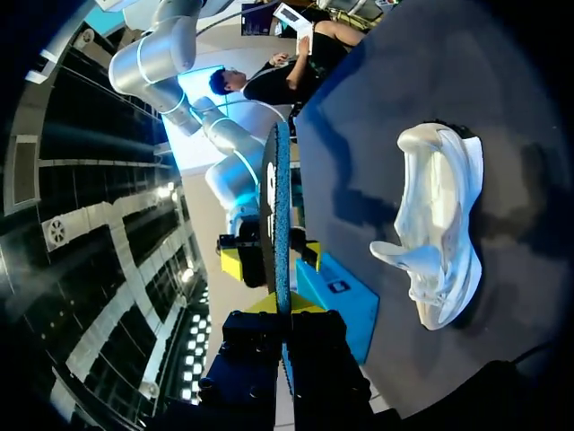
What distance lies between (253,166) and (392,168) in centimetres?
29.9

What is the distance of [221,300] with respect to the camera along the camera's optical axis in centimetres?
244.3

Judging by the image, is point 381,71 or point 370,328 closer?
point 381,71

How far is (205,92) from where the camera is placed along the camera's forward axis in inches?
51.92

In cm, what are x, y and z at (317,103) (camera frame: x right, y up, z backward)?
(11.9, 43.8, -61.5)

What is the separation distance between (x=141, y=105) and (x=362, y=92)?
603.6 cm

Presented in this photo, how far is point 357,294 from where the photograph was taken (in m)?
0.45

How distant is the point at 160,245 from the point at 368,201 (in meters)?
5.61

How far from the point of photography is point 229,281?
8.576ft

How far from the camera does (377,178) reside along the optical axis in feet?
1.27

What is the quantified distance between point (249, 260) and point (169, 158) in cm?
629.2

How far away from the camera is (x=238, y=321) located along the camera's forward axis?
0.07 meters

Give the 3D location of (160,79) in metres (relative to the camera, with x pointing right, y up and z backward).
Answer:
(-0.264, 0.295, -0.249)

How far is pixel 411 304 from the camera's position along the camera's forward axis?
0.972 ft

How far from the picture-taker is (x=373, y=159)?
38.4cm

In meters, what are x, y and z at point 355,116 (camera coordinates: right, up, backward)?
(0.179, 0.263, -0.409)

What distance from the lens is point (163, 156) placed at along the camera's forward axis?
15.805 feet

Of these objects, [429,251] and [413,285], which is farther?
[413,285]

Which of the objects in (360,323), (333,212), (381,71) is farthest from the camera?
(333,212)

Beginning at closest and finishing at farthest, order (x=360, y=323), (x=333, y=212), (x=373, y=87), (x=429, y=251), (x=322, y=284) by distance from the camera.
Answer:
(x=429, y=251) → (x=373, y=87) → (x=360, y=323) → (x=322, y=284) → (x=333, y=212)

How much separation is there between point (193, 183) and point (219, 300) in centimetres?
164.7

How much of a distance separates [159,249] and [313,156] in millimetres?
5326

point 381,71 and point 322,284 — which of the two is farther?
point 322,284
